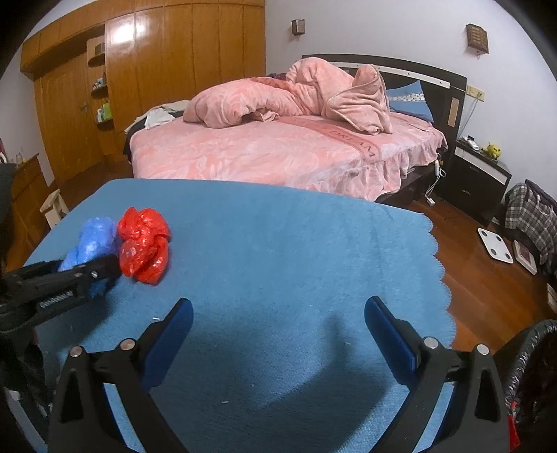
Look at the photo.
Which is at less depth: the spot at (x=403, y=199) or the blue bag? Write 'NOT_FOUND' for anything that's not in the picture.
The blue bag.

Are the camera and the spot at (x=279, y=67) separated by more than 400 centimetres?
No.

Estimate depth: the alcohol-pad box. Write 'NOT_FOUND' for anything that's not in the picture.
NOT_FOUND

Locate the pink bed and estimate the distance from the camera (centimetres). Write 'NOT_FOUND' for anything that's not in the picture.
(x=261, y=153), 52.7 centimetres

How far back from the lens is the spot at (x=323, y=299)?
About 15.6 centimetres.

